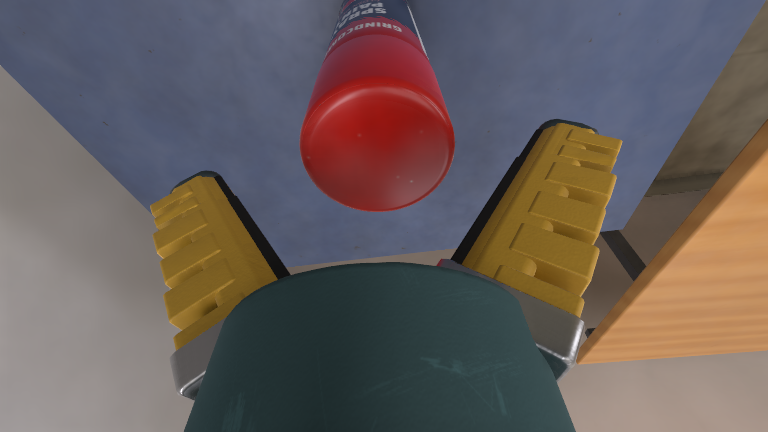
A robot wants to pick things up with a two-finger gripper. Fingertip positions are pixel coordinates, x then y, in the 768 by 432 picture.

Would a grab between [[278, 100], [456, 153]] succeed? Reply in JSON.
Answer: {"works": true}

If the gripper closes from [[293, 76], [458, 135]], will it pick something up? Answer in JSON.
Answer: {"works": true}

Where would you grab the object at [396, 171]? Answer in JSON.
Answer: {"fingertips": [[287, 122], [466, 120]]}

